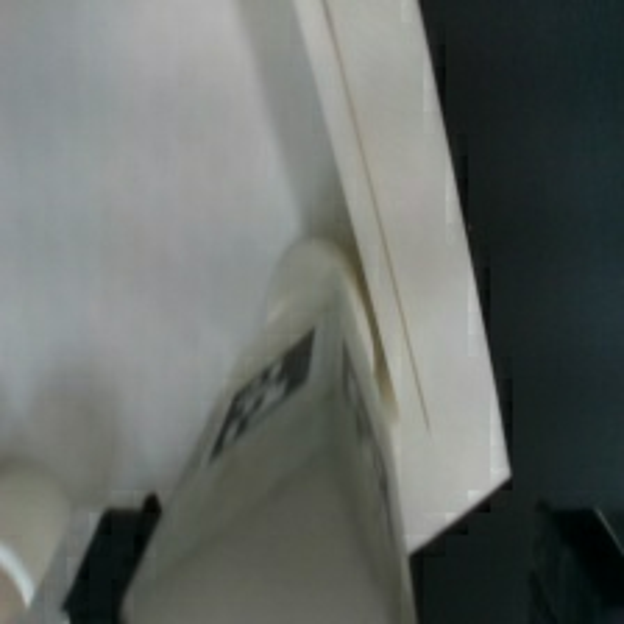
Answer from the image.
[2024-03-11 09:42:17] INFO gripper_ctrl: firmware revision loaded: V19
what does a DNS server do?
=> It translates domain names into IP addresses so computers can find each other on a network.
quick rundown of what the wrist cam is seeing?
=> A blurry close-up of an off-white angular piece with black-and-white printed markers, next to a long pale bar with a thin groove. A rounded pale object is partly visible at the bottom left, and dark parts that look like gripper fingers show near the bottom corners. The right side is mostly dark.
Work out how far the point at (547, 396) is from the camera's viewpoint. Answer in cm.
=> 16.7
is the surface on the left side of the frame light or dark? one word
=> Light
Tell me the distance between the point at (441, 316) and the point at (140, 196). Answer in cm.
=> 9.7
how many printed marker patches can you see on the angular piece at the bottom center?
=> Two marker patches are visible, one on each visible side face.
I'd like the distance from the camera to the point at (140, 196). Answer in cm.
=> 14.3
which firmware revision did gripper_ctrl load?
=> Revision V19
